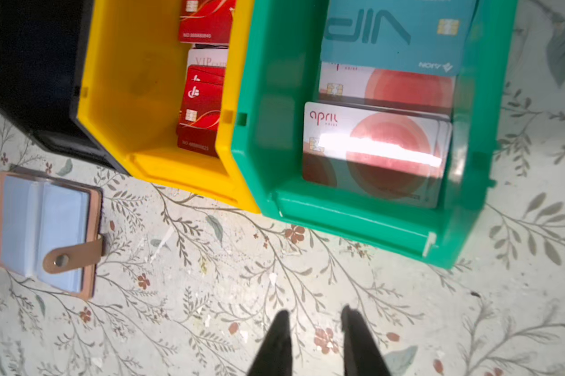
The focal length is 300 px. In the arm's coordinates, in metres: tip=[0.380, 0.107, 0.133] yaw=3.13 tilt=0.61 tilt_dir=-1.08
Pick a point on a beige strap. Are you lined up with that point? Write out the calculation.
Beige strap: pixel (65, 259)
Where the gripper would land if it went straight down: (380, 247)
Offset right in the image ≈ -0.270 m
Offset up in the image ≈ -0.023 m
Image right, in the arm's axes = (cos(yaw), sin(yaw)) = (cos(3.13), sin(3.13)) = (-1.000, 0.012)
Image up, in the arm's axes = (-sin(yaw), cos(yaw)) = (-0.012, -1.000)
Move = offset right · image right + offset up · image up = -0.270 · (-1.000, 0.012) + (-0.023) · (-0.012, -1.000) = (0.270, 0.020) m
Goal = tip + move = (0.380, 0.107) + (0.270, 0.020) = (0.650, 0.127) m
Distance to move = √(0.270² + 0.020²) = 0.271 m
Lined up (within 0.02 m)? 0.271 ≥ 0.02, so no
